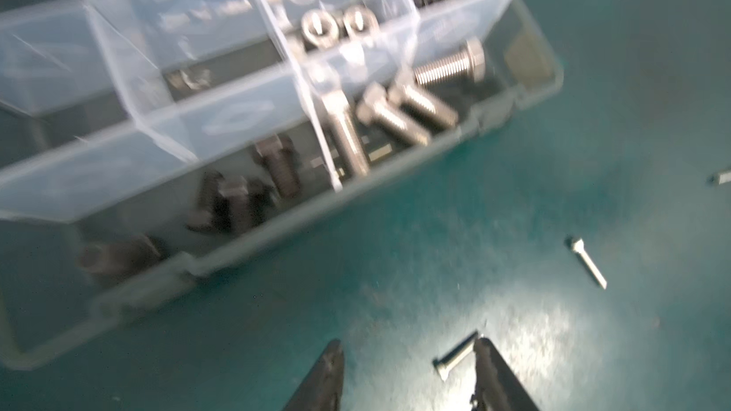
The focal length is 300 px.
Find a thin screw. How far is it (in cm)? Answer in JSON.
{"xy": [456, 357], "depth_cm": 18.3}
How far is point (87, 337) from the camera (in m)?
0.155
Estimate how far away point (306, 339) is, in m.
0.172
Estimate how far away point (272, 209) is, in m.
0.182
